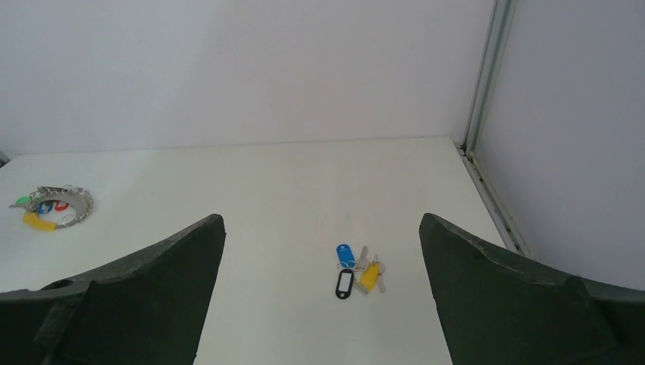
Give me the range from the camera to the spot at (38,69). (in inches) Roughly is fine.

around 27 inches

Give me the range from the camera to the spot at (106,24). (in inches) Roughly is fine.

around 25 inches

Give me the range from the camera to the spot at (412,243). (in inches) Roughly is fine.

around 21 inches

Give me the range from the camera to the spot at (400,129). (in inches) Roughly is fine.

around 30 inches

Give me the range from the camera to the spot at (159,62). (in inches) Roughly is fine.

around 27 inches

